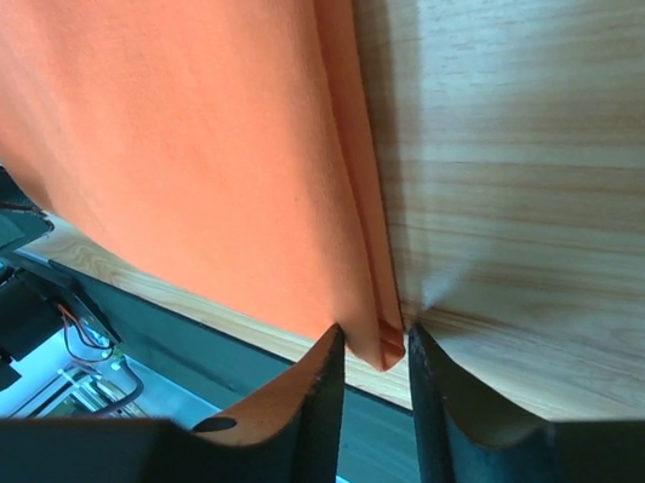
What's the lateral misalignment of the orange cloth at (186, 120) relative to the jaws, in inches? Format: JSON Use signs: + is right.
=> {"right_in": -2.3}
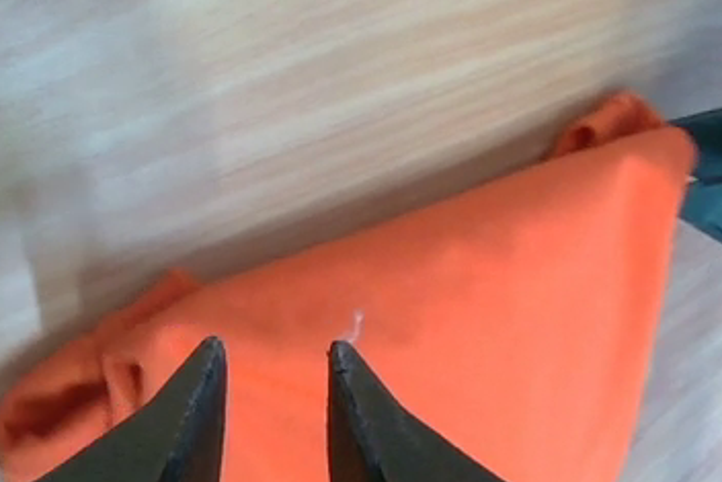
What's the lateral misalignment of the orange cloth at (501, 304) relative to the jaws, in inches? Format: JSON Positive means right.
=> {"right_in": 2.5}
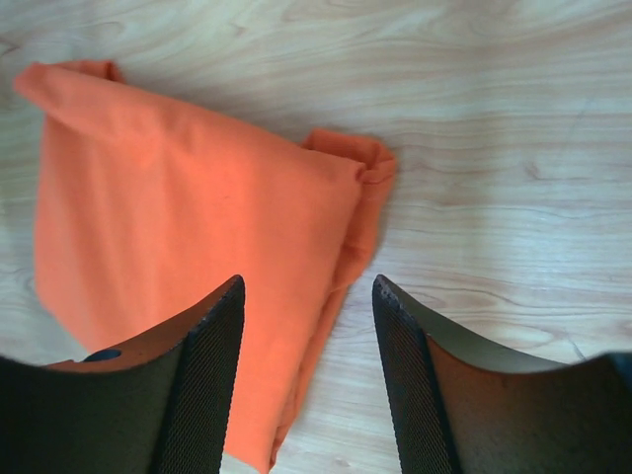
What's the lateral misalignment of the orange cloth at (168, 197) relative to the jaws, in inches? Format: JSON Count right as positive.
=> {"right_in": -3.0}
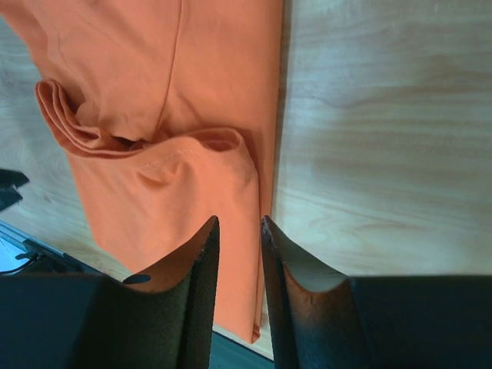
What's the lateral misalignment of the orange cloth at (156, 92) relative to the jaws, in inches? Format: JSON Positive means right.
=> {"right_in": -1.9}
